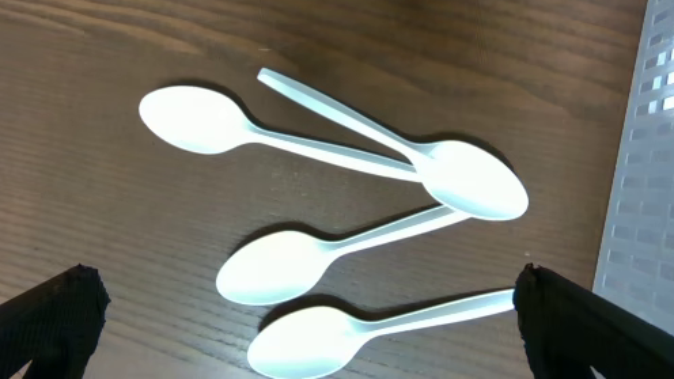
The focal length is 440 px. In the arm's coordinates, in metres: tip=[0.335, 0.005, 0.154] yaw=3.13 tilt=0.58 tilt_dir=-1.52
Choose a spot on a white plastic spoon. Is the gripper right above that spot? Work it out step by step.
White plastic spoon: pixel (306, 345)
Where the gripper would land: (314, 227)
Offset right in the image ≈ -0.004 m
Offset up in the image ≈ -0.065 m
Image right, in the arm's axes = (cos(yaw), sin(yaw)) = (cos(3.13), sin(3.13)) = (-1.000, 0.012)
Image up, in the arm's axes = (-sin(yaw), cos(yaw)) = (-0.012, -1.000)
Move = offset right × image right + offset up × image up = -0.004 × (-1.000, 0.012) + (-0.065) × (-0.012, -1.000) = (0.005, 0.065) m
New position = tip + move = (0.335, 0.005) + (0.005, 0.065) = (0.340, 0.070) m
Length of the move = √(0.005² + 0.065²) = 0.065 m
Lined up (within 0.02 m)? 0.065 ≥ 0.02, so no
